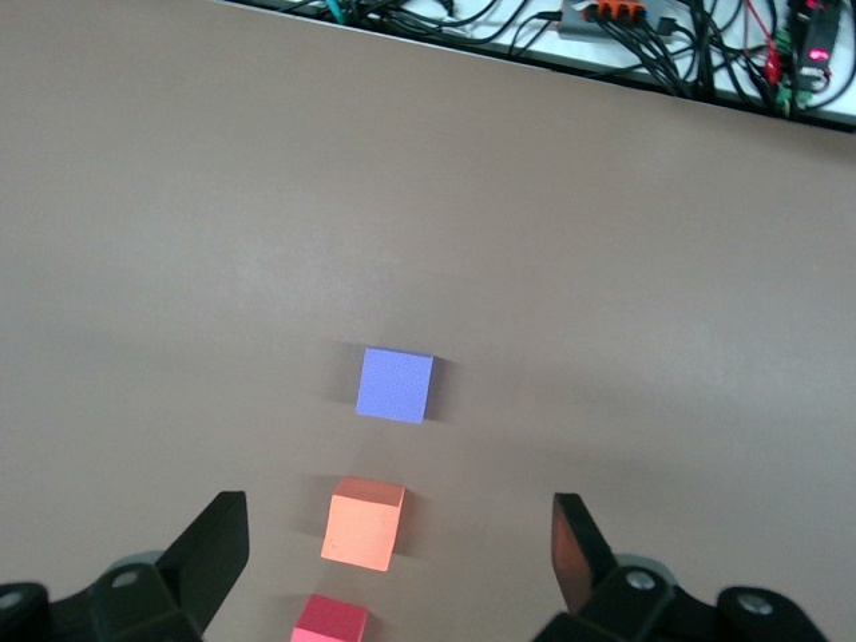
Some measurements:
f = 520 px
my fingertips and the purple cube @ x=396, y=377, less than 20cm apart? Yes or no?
No
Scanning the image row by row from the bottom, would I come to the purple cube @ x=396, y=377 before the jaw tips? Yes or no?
No
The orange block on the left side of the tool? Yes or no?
Yes
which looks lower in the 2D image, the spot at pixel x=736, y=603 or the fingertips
The spot at pixel x=736, y=603
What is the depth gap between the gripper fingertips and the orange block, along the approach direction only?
29.2cm
